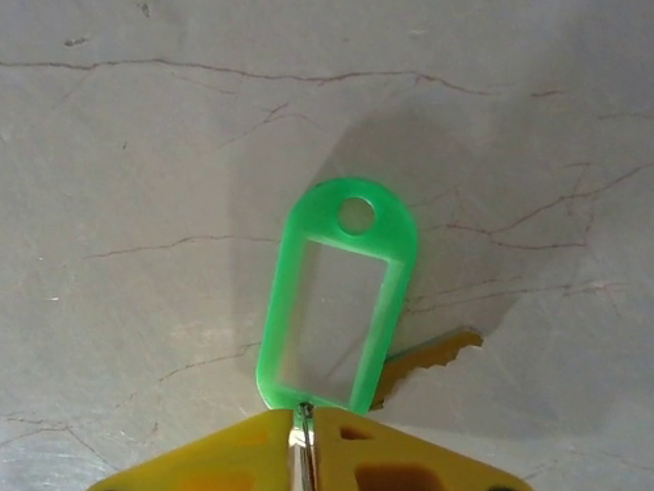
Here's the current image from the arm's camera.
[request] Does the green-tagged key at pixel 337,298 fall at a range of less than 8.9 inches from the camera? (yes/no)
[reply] yes
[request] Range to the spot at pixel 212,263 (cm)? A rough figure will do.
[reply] 9 centimetres
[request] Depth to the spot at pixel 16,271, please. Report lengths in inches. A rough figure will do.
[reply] 4 inches
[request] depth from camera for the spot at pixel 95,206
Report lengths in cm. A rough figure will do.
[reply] 9 centimetres
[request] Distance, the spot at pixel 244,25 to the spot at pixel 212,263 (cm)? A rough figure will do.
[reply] 4 centimetres
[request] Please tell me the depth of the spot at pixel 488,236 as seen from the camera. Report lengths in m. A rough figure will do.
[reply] 0.08 metres
